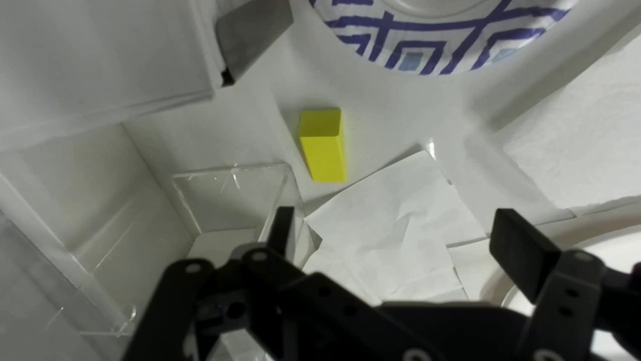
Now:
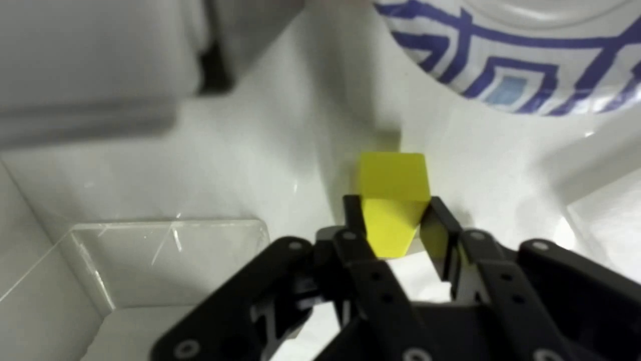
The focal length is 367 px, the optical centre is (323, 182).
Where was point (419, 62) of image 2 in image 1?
[356, 51]
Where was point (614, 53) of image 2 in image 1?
[480, 30]
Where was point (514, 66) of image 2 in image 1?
[415, 45]
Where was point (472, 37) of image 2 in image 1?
[390, 30]
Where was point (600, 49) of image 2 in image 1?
[473, 28]
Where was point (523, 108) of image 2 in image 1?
[422, 71]
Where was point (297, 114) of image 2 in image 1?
[300, 89]
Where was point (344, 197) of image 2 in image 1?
moved
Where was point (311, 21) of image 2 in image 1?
[299, 29]
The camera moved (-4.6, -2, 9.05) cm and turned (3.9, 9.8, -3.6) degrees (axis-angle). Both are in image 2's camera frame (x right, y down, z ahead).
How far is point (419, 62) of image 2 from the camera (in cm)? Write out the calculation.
In image 1: (356, 51)
Lens distortion: small
Corrected for the turn = (356, 51) rotated by (-3.9, -9.8, 3.6) degrees = (300, 79)
Parallax in x = 300 - 419 = -119 px
Pixels from centre = 300 - 323 = -23 px
Depth = (focal length × move right - pixels from centre × move ahead) / parallax = (367 × (-4.6) - (-23) × 9.05) / (-119) = (-1688.2 - (-208.15)) / (-119) = -1480.05 / (-119) = 12.4 cm
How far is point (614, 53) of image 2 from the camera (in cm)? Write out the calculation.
In image 1: (480, 30)
Lens distortion: small
Corrected for the turn = (480, 30) rotated by (-3.9, -9.8, 3.6) degrees = (415, 73)
Parallax in x = 415 - 614 = -199 px
Pixels from centre = 415 - 323 = 92 px
Depth = (focal length × move right - pixels from centre × move ahead) / parallax = (367 × (-4.6) - 92 × 9.05) / (-199) = (-1688.2 - 832.6) / (-199) = -2520.8 / (-199) = 12.7 cm
